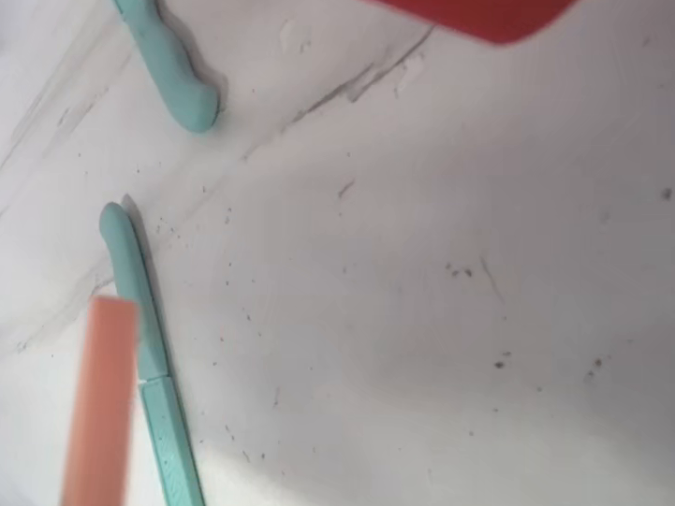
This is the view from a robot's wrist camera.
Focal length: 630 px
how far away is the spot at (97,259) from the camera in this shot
roughly 31.8 centimeters

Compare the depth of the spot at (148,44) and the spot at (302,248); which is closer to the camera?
the spot at (302,248)

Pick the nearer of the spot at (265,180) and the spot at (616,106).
the spot at (616,106)

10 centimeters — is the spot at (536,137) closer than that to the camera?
no

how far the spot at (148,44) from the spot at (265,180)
roughly 10.4 centimeters

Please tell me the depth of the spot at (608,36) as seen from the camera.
roughly 17.3 centimeters

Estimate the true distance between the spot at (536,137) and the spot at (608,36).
roughly 2.2 centimeters

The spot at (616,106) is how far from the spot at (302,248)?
roughly 9.2 centimeters

